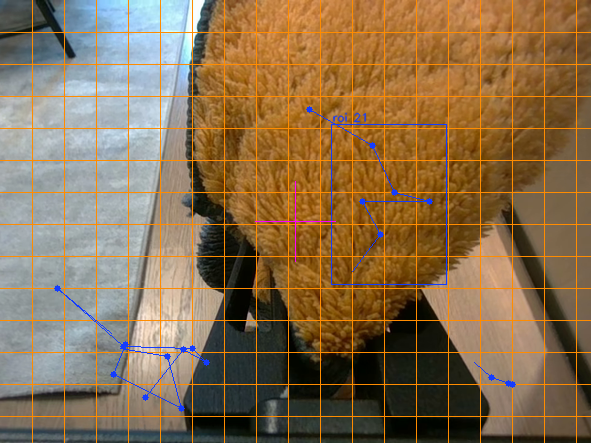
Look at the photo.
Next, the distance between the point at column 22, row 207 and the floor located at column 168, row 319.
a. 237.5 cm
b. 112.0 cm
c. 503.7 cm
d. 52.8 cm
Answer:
d
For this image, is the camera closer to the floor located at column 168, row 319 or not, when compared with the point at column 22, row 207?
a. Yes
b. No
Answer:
a
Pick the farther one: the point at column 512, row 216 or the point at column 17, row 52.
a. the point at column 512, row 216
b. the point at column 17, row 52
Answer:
b
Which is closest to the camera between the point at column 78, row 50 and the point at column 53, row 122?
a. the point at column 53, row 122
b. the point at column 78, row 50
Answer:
a
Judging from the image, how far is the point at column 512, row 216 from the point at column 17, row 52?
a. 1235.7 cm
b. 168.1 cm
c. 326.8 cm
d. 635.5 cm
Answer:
b
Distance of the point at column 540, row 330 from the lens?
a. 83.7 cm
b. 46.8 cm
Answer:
a
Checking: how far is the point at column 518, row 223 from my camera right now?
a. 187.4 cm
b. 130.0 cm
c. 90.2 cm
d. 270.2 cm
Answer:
c
